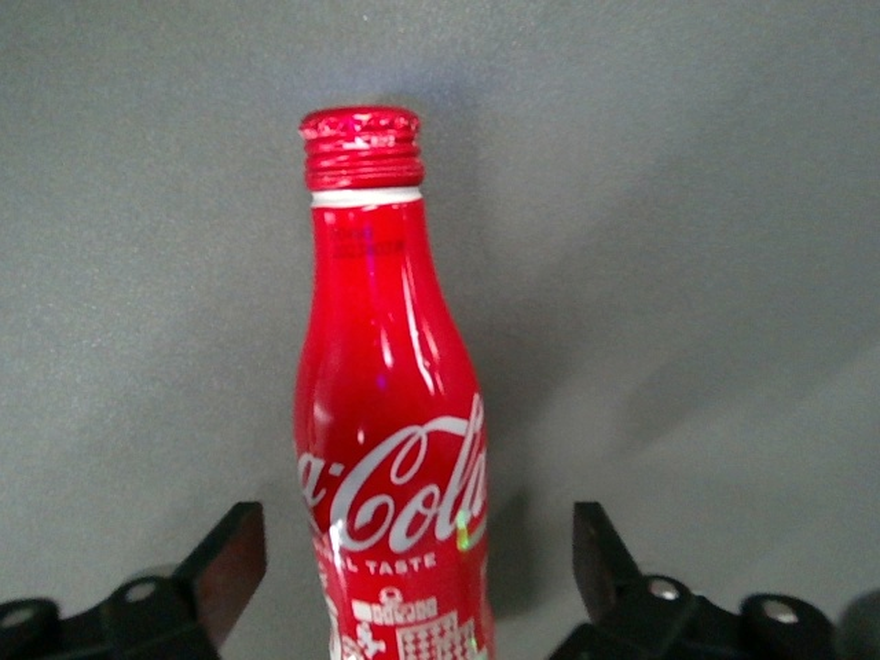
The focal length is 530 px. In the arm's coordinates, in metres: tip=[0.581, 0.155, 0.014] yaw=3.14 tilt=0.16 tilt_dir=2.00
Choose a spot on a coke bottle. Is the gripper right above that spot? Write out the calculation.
Coke bottle: at (392, 413)
Where the gripper would land: (413, 512)
Error right in the image: about -0.003 m
Error up in the image: about 0.043 m
Image right, in the arm's axes = (cos(yaw), sin(yaw)) = (cos(3.14), sin(3.14)) = (-1.000, 0.002)
Image up, in the arm's axes = (-sin(yaw), cos(yaw)) = (-0.002, -1.000)
Move = error right * image right + error up * image up = -0.003 * (-1.000, 0.002) + 0.043 * (-0.002, -1.000) = (0.003, -0.043) m
Target = tip + move = (0.581, 0.155) + (0.003, -0.043) = (0.584, 0.112) m
Length of the move = sqrt(0.003^2 + (-0.043)^2) = 0.043 m
Lined up (within 0.02 m)? 0.043 >= 0.02, so no
